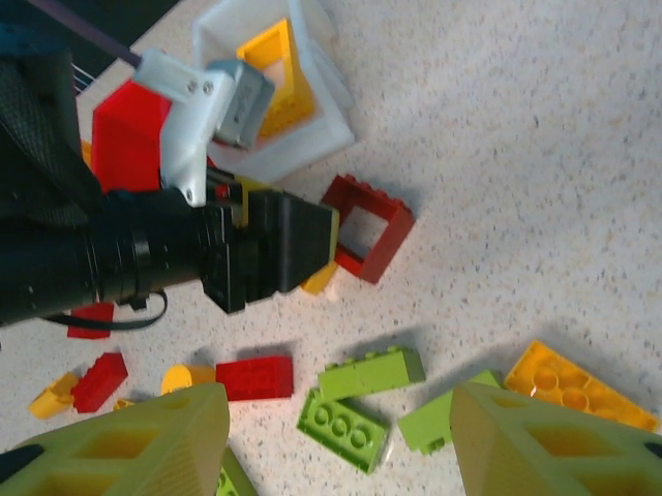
From the viewpoint of this photo, pixel (596, 366) is 0.22m away.
Relative to the camera, pixel (85, 386) is deeper than pixel (435, 80) by 0.10m.
The estimated distance from pixel (435, 80) to pixel (509, 335) is 0.21m.
The distance from pixel (41, 345) to pixel (85, 386) is 0.16m.
The camera sees pixel (643, 421) at a depth of 0.19m.
Taking pixel (509, 335) as the reference, pixel (41, 345) is farther away by 0.28m.
